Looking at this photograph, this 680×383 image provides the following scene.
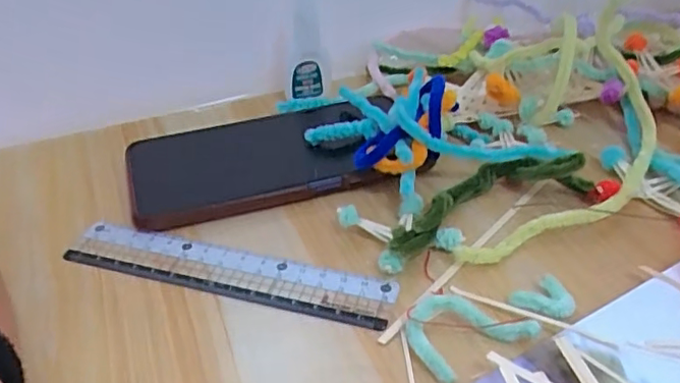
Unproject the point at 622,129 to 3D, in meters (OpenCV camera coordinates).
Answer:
(0.169, -0.037, 0.369)

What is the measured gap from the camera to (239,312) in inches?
10.54

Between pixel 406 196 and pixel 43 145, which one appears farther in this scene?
pixel 43 145

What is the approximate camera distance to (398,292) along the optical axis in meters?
0.271

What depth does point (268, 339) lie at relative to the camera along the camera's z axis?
0.257m

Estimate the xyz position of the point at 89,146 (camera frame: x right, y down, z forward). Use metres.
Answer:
(-0.152, -0.027, 0.373)

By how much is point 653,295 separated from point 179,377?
0.646 feet

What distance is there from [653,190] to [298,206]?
0.187 metres

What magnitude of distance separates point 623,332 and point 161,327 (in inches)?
7.40

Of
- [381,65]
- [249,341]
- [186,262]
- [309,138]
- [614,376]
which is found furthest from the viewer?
[381,65]

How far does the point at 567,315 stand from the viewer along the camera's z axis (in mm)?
255

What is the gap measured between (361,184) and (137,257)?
0.394 feet

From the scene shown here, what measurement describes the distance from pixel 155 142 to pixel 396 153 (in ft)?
0.477

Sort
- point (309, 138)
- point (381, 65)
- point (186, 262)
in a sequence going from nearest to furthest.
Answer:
1. point (186, 262)
2. point (309, 138)
3. point (381, 65)

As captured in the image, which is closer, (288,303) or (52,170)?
(288,303)

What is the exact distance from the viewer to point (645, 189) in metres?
0.323

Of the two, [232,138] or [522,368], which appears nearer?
[522,368]

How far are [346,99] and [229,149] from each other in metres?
0.082

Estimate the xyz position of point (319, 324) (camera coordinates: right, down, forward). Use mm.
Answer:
(-9, 56, 260)

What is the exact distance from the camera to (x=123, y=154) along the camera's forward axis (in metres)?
0.365

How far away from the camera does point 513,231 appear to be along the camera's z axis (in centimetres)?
29.4

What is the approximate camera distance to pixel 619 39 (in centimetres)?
41.2

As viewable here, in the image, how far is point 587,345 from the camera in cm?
23.5
